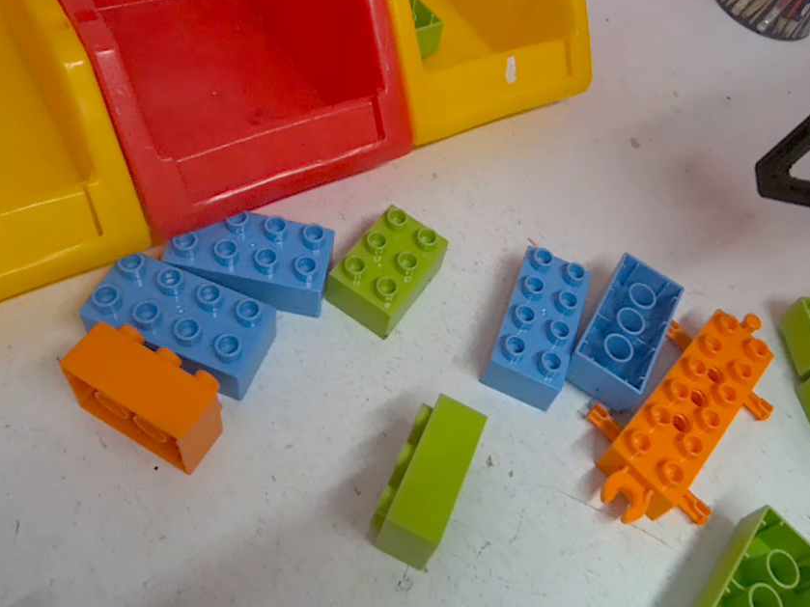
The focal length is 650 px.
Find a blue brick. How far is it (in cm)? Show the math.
Pixel: (191, 316)
Edge pixels: (102, 281), (263, 357)
Size in pixels = √((263 − 102)² + (357 − 281)²) = 178 px
Physical size ≈ 6.5 cm
Distance from the camera = focal length × physical size / size in pixels = 650 × 6.5 / 178 = 23.7 cm
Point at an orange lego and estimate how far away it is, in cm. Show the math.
Pixel: (133, 388)
Edge pixels: (74, 347), (219, 436)
Size in pixels = √((219 − 74)² + (436 − 347)²) = 170 px
Physical size ≈ 5.5 cm
Distance from the camera = focal length × physical size / size in pixels = 650 × 5.5 / 170 = 21.0 cm
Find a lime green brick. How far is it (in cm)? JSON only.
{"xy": [770, 585], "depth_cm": 23.7}
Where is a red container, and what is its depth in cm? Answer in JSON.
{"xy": [224, 6], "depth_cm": 37.0}
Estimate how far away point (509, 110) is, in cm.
34.1
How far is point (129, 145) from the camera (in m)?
0.24
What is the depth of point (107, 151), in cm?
23.5
